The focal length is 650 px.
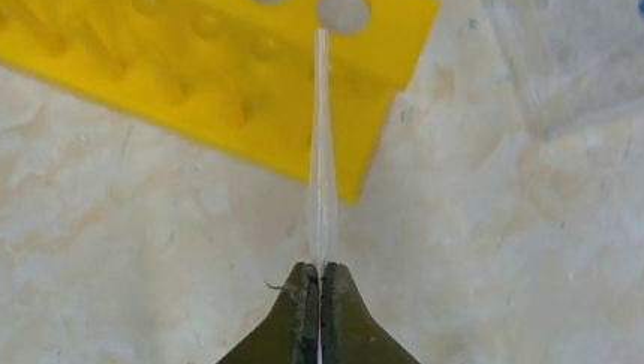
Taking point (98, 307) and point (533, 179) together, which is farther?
point (533, 179)

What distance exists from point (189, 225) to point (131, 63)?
8.6 centimetres

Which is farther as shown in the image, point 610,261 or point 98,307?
point 610,261

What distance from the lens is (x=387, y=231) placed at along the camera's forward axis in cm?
33.5

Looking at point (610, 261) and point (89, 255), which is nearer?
point (89, 255)

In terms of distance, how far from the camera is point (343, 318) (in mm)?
108

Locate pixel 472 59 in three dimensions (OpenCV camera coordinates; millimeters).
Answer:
(81, -66, 353)

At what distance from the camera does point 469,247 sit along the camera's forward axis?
0.337 m

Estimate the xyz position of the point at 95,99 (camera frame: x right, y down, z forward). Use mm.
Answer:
(-114, -41, 326)

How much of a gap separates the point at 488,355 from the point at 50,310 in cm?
22.1

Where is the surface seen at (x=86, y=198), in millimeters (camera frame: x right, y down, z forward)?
(-119, 8, 325)

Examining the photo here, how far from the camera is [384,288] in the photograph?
33.0cm

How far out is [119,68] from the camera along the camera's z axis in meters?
0.318

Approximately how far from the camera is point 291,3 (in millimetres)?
252

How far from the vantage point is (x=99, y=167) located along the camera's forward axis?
328mm

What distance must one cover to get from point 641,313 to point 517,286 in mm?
69

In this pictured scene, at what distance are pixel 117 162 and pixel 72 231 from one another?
4.1cm

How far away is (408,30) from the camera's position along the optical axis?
0.254 meters

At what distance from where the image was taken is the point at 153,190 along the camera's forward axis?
32.8cm

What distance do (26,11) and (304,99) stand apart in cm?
14.4

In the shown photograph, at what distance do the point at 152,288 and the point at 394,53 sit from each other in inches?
6.59
